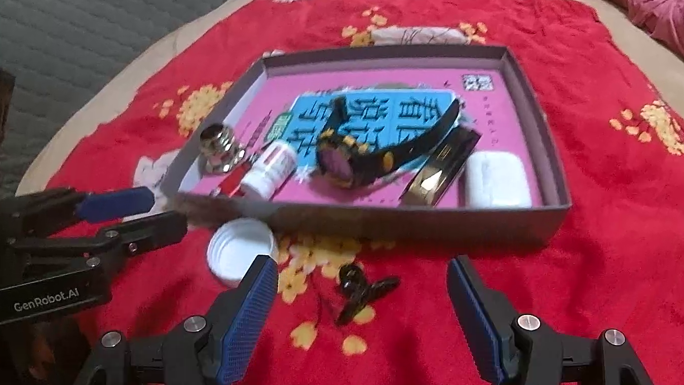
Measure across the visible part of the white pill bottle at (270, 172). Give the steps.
True size ~ 2.8 cm
Opposite edges: (255, 159), (283, 184)
Size in pixels = sqrt((283 - 255)**2 + (184 - 159)**2) = 38 px
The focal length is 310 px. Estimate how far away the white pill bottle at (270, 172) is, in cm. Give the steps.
Depth = focal length * true size / size in pixels = 310 * 2.8 / 38 = 22.8 cm
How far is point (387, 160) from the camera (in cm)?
21.2
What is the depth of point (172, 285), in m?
0.19
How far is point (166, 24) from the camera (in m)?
0.69
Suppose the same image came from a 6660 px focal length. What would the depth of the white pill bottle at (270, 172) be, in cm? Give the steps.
Depth = focal length * true size / size in pixels = 6660 * 2.8 / 38 = 490.7 cm
